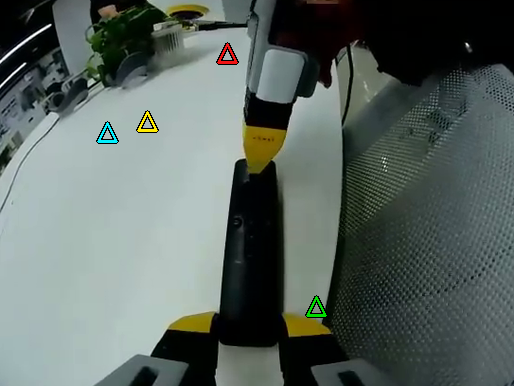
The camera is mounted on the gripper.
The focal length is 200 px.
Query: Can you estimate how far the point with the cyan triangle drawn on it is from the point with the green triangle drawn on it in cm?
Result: Looks like 37.4 cm.
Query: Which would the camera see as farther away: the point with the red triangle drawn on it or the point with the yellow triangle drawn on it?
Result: The point with the red triangle drawn on it.
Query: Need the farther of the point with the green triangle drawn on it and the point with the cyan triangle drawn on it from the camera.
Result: Looks like the point with the cyan triangle drawn on it.
